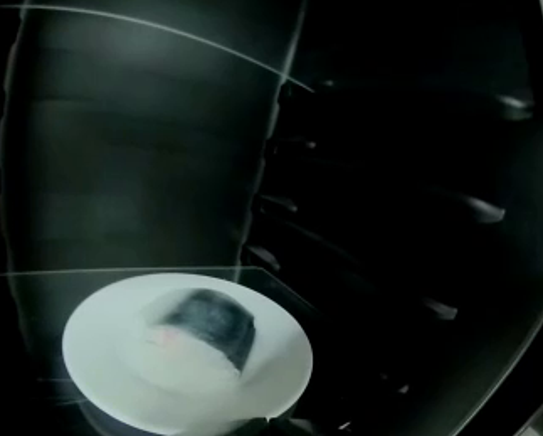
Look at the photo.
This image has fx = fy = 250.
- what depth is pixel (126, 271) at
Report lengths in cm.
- 24.7 cm
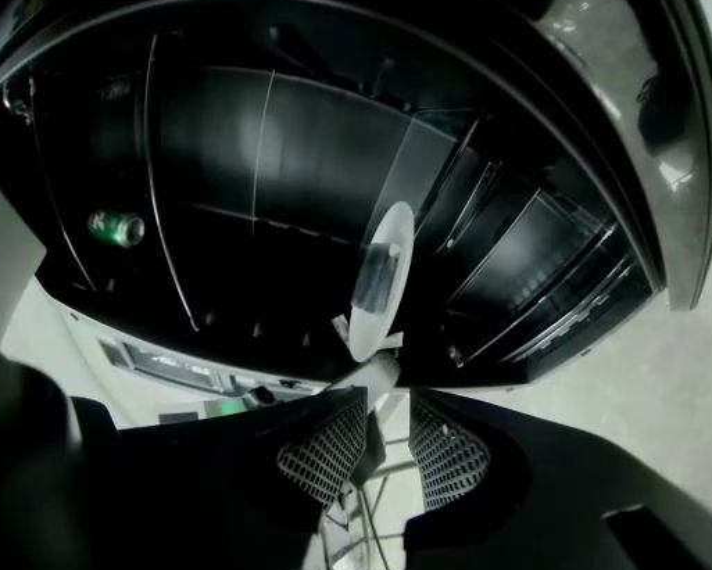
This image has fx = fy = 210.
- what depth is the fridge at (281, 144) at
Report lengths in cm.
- 31.3 cm
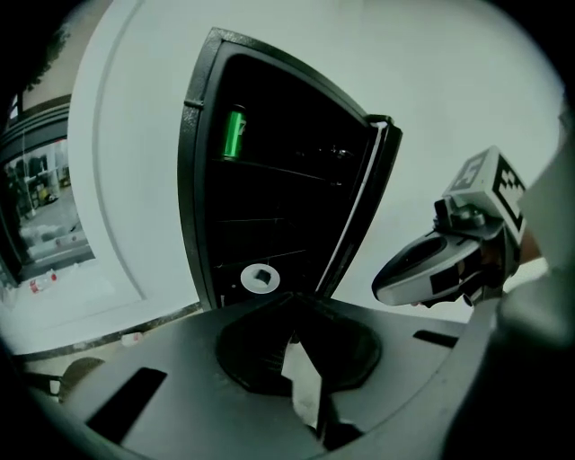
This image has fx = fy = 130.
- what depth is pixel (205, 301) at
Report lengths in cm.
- 23.3 cm
